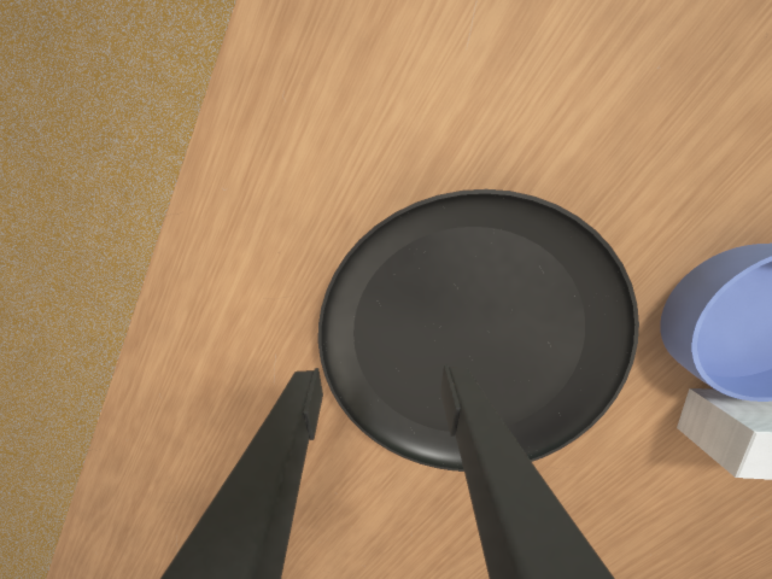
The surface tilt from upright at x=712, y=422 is 0°.
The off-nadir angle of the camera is 18°.
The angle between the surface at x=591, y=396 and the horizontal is 39°.
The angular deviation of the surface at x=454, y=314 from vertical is 90°.
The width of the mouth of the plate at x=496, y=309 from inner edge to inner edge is 192 mm.
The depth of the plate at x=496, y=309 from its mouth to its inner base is 15 mm.
